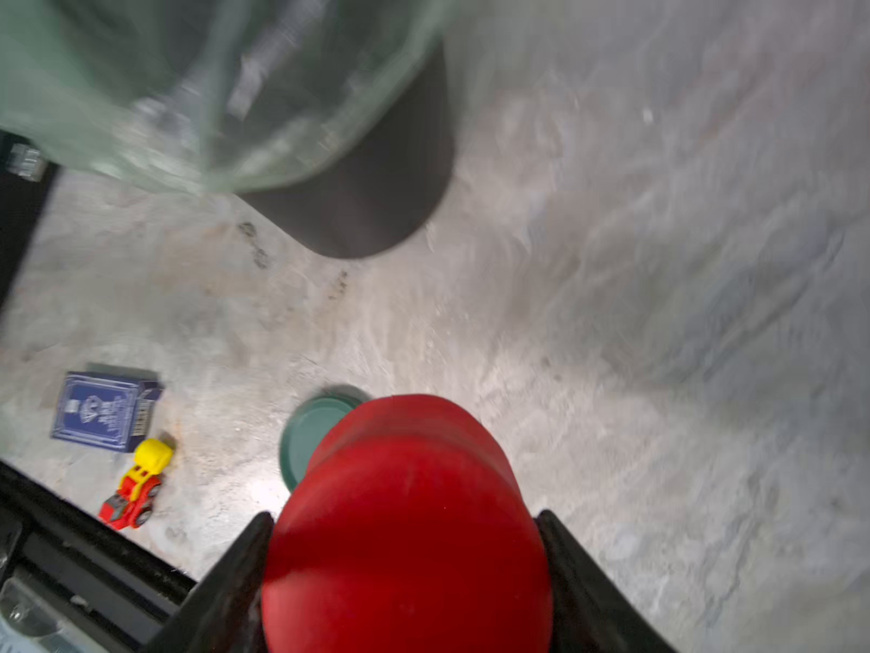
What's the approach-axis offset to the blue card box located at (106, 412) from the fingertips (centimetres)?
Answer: Along the tool axis, the blue card box located at (106, 412) sits beyond the tool tip by 20.4 cm.
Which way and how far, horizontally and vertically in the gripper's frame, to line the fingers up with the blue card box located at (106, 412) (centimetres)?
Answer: The in-plane displacement from the gripper axis to the blue card box located at (106, 412) amounts to 27.4 cm to the left and 13.3 cm down.
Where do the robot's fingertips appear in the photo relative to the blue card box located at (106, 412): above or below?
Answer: In the photo, the robot's fingertips are below the blue card box located at (106, 412).
